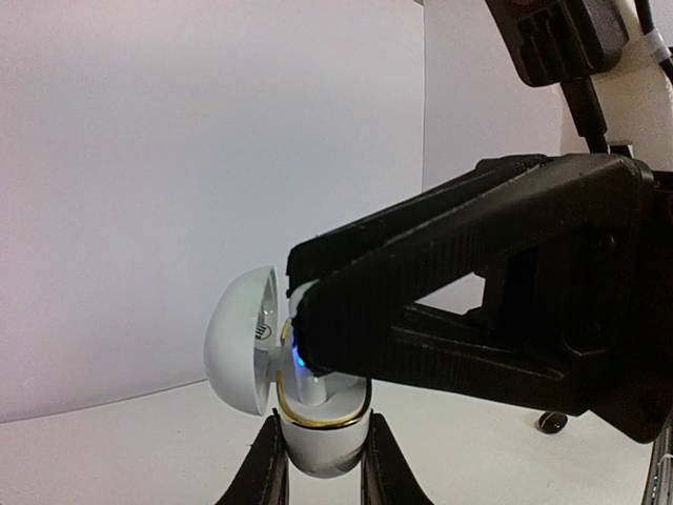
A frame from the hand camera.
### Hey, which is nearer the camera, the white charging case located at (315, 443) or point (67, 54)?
the white charging case located at (315, 443)

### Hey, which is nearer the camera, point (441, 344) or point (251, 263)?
point (441, 344)

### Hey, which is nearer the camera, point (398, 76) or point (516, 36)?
point (516, 36)

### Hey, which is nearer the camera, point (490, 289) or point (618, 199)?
point (618, 199)

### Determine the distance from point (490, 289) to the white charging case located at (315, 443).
2.5 inches

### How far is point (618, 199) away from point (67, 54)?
24.4 inches

